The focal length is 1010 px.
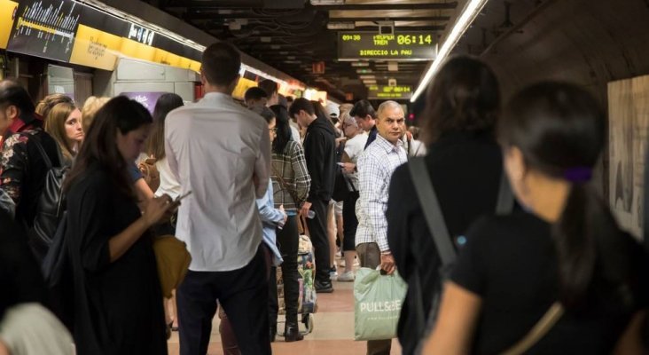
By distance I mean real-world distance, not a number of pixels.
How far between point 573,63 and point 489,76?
13.9 m

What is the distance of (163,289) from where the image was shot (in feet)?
12.9

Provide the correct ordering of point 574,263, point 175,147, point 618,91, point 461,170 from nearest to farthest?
point 574,263 → point 461,170 → point 175,147 → point 618,91

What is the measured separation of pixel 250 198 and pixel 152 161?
2.33 m

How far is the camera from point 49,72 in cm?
1058

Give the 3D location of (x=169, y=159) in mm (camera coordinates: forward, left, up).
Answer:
(4684, 721, 85)

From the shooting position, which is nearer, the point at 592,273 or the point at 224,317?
the point at 592,273

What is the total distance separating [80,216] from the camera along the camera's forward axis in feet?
12.0

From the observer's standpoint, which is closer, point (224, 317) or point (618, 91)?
point (224, 317)

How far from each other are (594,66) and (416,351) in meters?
12.8

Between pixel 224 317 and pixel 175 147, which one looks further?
pixel 224 317

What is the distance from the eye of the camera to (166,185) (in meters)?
6.28

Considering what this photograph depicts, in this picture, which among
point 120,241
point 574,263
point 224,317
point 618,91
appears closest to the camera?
point 574,263

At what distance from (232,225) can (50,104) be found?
2.25 metres

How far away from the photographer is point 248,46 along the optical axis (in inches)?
1156

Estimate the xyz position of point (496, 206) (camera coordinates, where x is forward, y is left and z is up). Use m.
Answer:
(2.73, -0.47, -0.08)

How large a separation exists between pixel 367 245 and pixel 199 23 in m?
17.5

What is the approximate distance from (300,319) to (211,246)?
12.0 feet

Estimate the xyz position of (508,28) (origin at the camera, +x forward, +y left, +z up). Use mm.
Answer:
(18984, -3473, 2804)

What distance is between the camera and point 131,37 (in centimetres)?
1327

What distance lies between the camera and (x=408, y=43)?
19.5 m

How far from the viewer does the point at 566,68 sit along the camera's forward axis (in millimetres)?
17094

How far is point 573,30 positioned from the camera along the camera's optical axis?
1473 centimetres
